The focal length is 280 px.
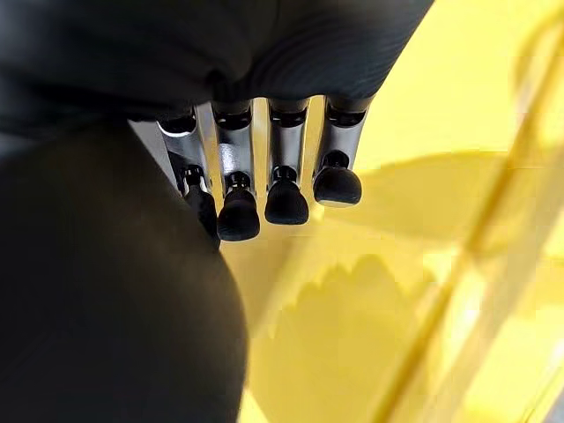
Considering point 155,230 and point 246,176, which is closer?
point 155,230

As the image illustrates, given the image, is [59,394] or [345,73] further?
[345,73]

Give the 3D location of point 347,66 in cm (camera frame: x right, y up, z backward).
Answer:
(1.9, 3.8, -6.7)

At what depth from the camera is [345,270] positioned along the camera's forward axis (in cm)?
21.9

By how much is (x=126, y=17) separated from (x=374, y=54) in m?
0.05

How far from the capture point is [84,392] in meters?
0.04

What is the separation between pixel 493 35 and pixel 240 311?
21.3 cm

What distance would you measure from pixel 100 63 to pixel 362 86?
0.204 feet

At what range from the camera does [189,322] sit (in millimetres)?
63

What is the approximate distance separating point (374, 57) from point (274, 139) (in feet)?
0.19

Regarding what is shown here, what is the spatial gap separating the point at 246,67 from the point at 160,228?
1.55 inches

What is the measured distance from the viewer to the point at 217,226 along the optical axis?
0.12 meters

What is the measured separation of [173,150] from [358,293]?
169 millimetres

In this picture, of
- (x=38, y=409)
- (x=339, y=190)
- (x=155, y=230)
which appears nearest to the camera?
(x=38, y=409)

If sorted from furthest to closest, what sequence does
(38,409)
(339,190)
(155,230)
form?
(339,190) → (155,230) → (38,409)

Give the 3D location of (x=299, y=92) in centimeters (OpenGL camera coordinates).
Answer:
(0.8, 3.5, -7.4)

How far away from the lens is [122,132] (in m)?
0.06

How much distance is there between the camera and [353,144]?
0.384 feet

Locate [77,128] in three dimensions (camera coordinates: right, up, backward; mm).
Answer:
(-36, 18, -53)

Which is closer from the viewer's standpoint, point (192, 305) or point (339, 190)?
point (192, 305)

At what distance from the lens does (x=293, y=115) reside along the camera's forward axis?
0.11m

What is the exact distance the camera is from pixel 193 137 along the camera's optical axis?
11.5cm

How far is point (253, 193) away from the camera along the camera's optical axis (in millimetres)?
131
